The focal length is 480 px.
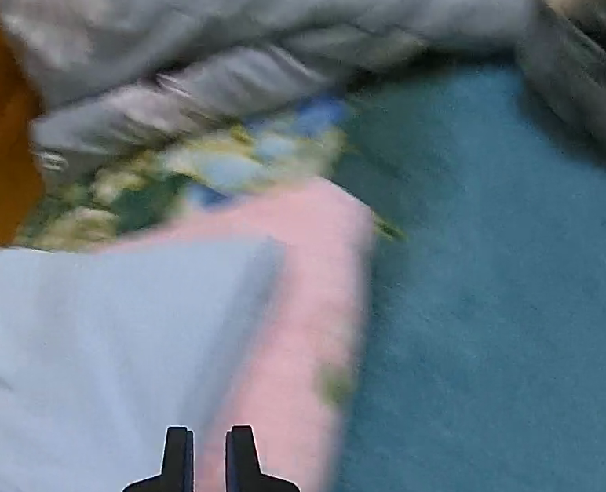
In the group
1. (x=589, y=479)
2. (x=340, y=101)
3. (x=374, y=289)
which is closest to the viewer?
(x=589, y=479)

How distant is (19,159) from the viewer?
1.756ft

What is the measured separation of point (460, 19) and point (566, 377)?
0.801 ft

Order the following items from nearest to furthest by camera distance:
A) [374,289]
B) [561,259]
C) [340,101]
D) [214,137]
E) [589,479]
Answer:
[589,479] → [561,259] → [374,289] → [340,101] → [214,137]

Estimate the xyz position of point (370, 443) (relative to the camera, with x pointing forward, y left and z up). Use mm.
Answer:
(201, -33, -86)

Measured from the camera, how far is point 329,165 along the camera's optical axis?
336mm

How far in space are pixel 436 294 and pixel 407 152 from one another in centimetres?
11.0

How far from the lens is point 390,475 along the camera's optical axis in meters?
0.188

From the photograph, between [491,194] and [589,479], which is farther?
[491,194]

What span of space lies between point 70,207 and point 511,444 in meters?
0.491

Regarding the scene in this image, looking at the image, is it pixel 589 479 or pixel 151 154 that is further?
pixel 151 154

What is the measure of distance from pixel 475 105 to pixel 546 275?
13.8 centimetres

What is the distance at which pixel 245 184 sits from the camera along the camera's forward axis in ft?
1.209

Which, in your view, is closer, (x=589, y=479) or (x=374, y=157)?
(x=589, y=479)

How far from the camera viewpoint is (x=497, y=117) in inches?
11.23

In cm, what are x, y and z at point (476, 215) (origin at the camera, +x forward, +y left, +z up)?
(25.2, -9.5, 1.9)

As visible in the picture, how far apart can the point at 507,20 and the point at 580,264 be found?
0.182m

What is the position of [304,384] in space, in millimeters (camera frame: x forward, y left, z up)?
(173, -2, -51)

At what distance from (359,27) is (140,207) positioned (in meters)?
0.248

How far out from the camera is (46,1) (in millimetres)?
443

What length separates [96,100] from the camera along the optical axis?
1.571 feet

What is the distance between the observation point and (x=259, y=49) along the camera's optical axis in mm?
396

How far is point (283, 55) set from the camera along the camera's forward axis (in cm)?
39.0
